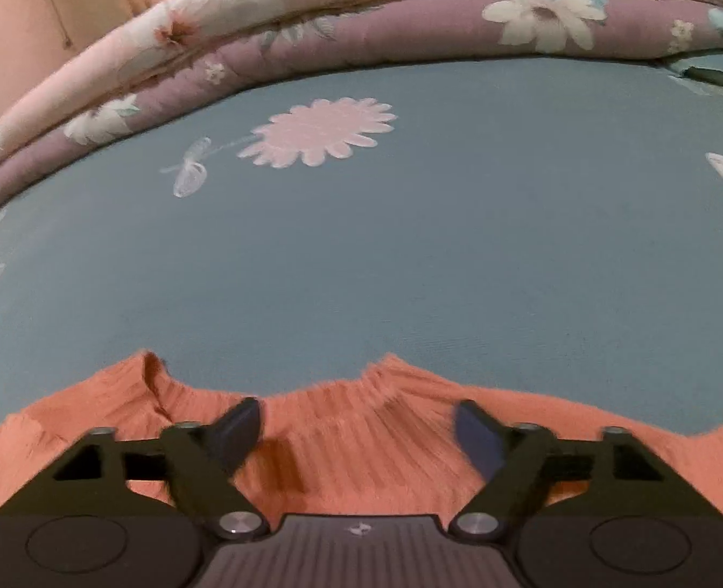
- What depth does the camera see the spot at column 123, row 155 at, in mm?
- ~505 mm
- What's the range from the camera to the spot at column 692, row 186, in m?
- ~0.210 m
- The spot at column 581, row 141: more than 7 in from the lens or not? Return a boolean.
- true
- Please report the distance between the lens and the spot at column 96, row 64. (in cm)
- ~48.8 cm
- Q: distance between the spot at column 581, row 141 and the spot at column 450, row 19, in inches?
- ~10.5 in
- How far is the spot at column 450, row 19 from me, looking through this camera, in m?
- ~0.405 m
